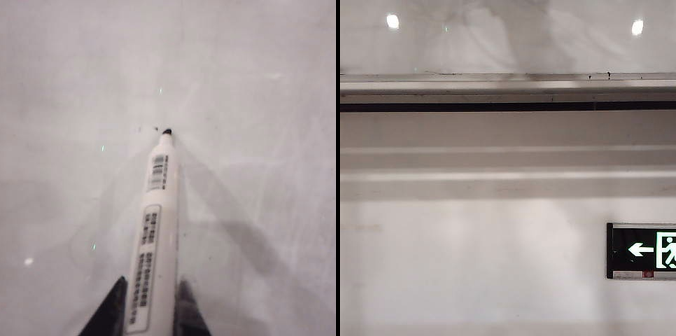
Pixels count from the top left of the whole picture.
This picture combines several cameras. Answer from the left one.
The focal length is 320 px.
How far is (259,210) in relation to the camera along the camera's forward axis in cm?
16.5

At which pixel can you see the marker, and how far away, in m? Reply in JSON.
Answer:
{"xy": [153, 237], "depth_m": 0.106}

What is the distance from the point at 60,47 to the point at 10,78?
1.47 inches

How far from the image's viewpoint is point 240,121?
0.16m

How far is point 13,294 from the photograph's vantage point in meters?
0.23

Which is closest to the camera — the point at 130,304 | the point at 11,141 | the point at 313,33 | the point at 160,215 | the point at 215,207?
the point at 130,304

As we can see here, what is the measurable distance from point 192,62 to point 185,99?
0.02m

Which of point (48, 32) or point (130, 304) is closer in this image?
point (130, 304)

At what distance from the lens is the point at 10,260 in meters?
0.22

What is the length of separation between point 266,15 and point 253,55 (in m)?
0.02

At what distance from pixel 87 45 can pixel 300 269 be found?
0.16 metres

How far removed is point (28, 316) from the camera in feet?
0.75

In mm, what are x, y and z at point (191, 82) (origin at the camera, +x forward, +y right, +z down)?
(158, 12, -42)

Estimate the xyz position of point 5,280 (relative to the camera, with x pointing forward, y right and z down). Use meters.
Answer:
(0.227, -0.113, 0.078)

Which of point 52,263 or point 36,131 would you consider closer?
point 36,131

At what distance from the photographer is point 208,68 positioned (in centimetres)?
15.4

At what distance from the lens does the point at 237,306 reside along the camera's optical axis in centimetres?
18.2

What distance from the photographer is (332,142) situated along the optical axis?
147 mm
